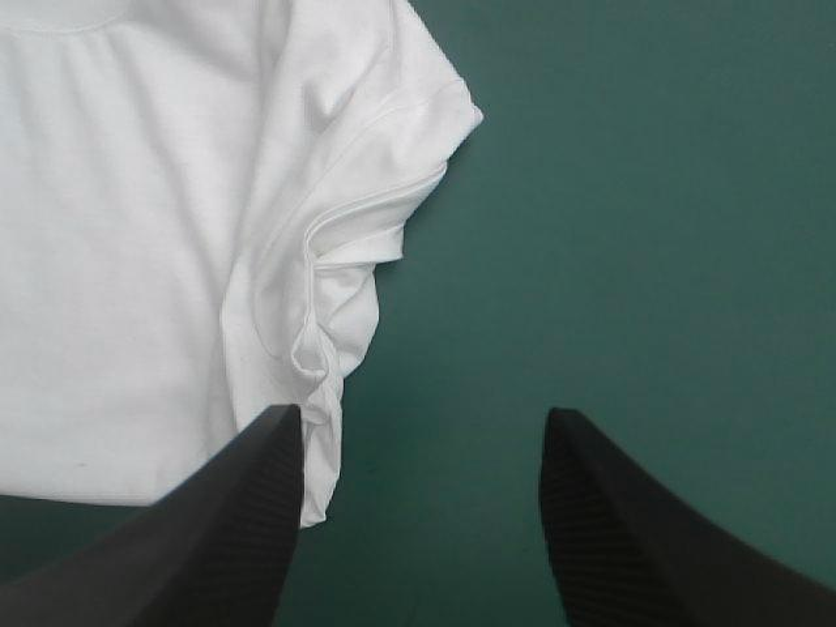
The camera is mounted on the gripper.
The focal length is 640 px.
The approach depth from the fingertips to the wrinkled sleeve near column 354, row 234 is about 19.4 cm.
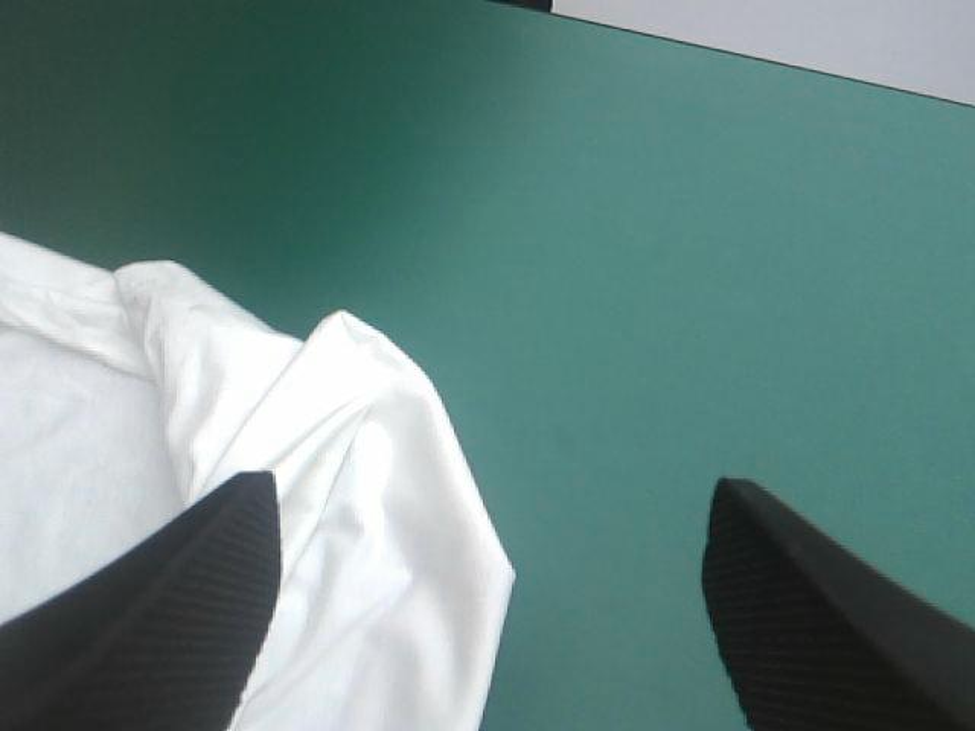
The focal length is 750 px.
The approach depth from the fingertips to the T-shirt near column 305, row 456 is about 22.6 cm.
